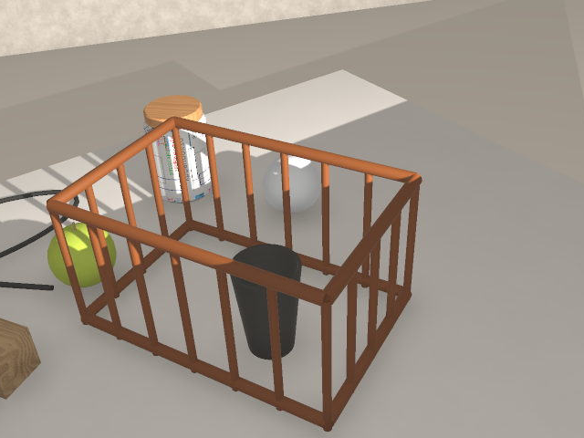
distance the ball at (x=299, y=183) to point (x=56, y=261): 11 inches
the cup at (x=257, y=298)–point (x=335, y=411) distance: 5 inches
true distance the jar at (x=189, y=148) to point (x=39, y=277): 9 inches
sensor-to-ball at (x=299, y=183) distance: 31 inches
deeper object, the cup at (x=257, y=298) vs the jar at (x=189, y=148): the jar
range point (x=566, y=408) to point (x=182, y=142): 20 inches
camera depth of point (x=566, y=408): 23 inches
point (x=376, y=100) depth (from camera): 43 inches
